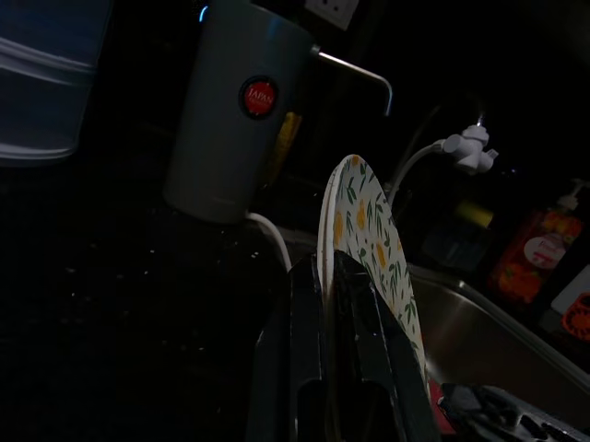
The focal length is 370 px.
> Quick check: how far is the surface at (489, 316) from the surface at (321, 370)?
[A] 0.714 meters [B] 1.093 meters [C] 2.562 meters [D] 1.674 meters
A
> Estimate how far from the lens the surface at (420, 382) is.
[A] 0.068 meters [B] 0.033 meters [C] 0.138 meters
A
> I'd like to know the distance between the surface at (296, 302) and the surface at (88, 296).
[A] 0.105 meters [B] 0.051 meters [C] 0.215 meters
C
> distance from camera to the surface at (296, 302)?
[A] 0.051 meters [B] 0.032 meters [C] 0.082 meters [D] 0.131 meters
C
> Determine whether the surface at (489, 316) is located at a distance greater than 1 meter from the camera.
[A] No [B] Yes
A
> Compare the surface at (48, 98) with the surface at (321, 370): which one is closer to the camera?
[A] the surface at (321, 370) [B] the surface at (48, 98)
A
> Which is nearest the camera out of the surface at (88, 296) and the surface at (211, 132)?
[A] the surface at (211, 132) [B] the surface at (88, 296)
B
